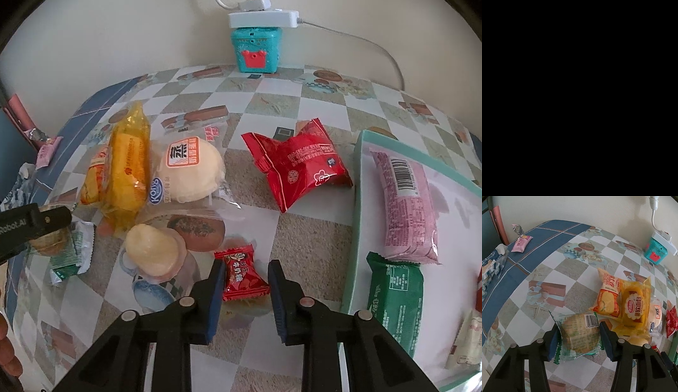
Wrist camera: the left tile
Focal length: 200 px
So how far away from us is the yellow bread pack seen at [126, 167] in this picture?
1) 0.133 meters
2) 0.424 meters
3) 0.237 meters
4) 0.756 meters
1) 0.133 meters
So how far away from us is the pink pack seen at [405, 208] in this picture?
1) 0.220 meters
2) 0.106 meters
2) 0.106 meters
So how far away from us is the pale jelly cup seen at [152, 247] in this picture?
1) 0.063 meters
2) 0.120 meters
2) 0.120 meters
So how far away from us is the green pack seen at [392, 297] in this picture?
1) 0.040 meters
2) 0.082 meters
2) 0.082 meters
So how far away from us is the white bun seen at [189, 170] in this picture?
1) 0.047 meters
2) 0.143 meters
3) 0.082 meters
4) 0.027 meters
2) 0.143 meters
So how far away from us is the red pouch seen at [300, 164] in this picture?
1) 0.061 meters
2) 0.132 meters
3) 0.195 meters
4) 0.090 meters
2) 0.132 meters
